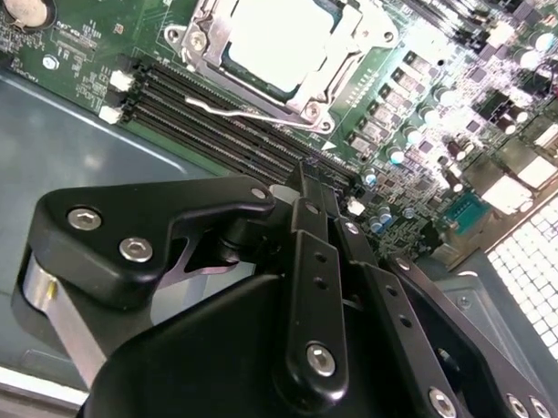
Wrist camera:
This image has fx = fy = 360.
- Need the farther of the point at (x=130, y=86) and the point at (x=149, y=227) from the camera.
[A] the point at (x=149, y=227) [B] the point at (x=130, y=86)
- [B]
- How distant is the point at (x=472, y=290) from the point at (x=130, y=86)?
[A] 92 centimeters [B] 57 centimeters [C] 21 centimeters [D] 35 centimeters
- [C]
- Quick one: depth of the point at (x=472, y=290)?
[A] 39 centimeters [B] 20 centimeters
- [B]
